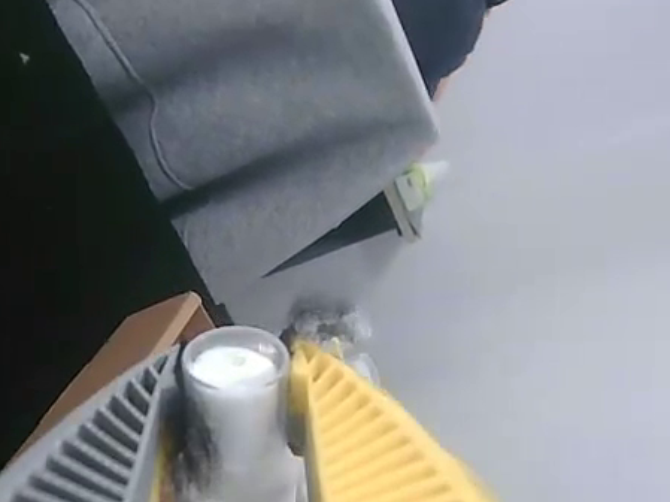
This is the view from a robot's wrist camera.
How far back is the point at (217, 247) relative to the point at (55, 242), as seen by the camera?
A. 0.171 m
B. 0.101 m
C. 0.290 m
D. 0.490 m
C
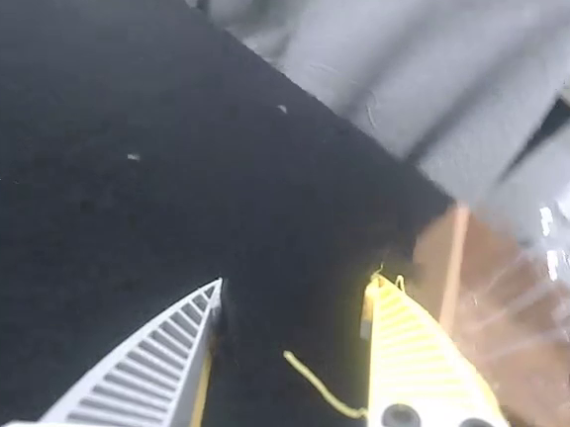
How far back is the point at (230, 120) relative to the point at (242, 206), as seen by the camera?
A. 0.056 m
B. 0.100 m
A
